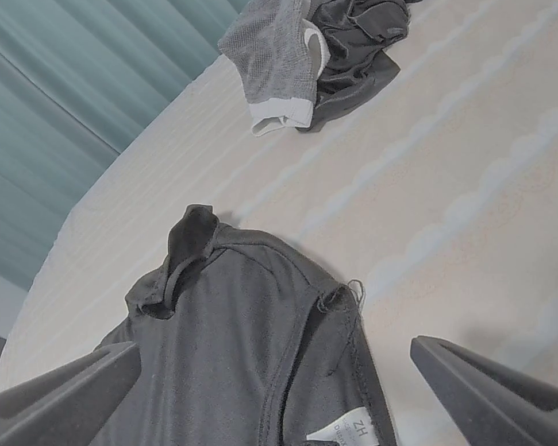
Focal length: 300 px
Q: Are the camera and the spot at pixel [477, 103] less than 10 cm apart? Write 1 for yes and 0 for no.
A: 0
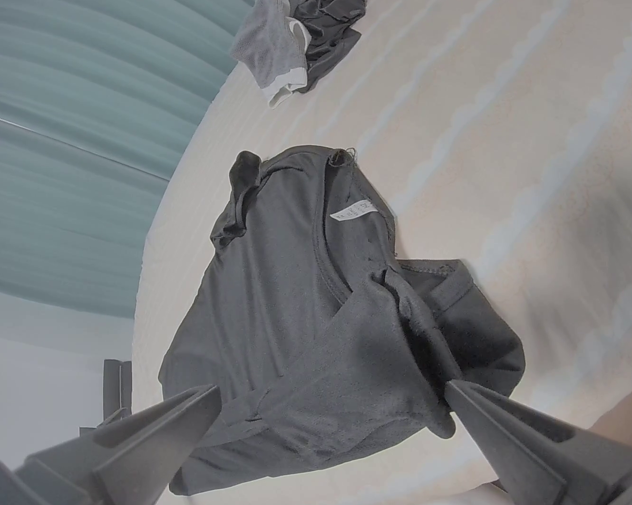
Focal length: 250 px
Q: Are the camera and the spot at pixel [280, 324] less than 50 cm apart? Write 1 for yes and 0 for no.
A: 1
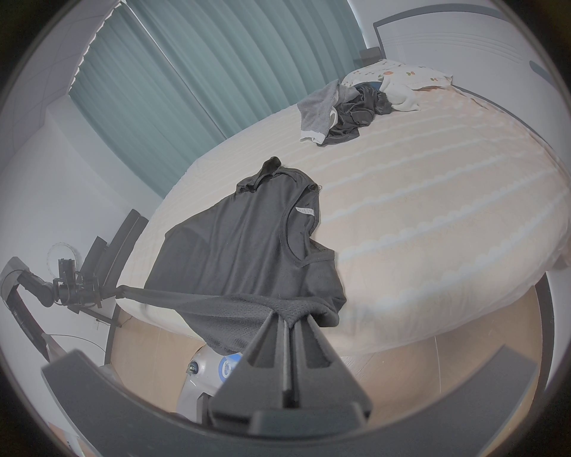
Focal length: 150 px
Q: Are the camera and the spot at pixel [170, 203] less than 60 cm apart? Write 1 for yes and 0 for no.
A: 0
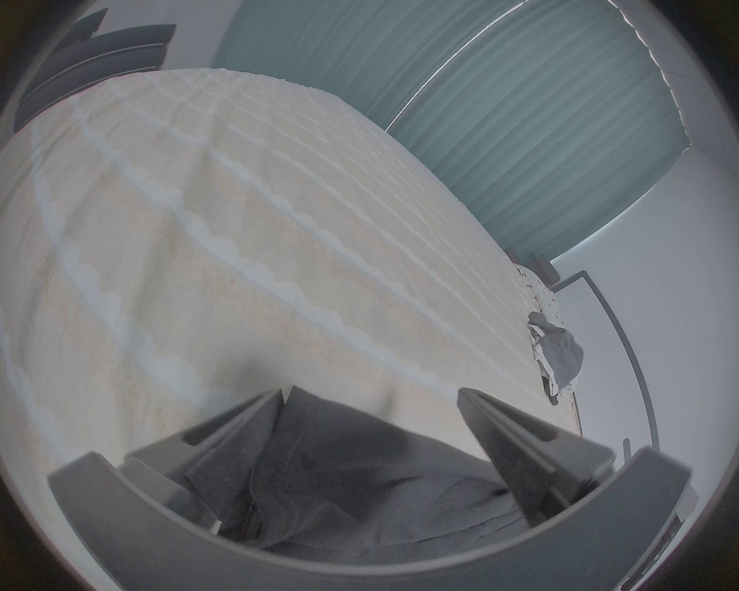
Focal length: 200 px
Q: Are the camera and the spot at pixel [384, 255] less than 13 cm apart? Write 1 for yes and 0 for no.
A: 0
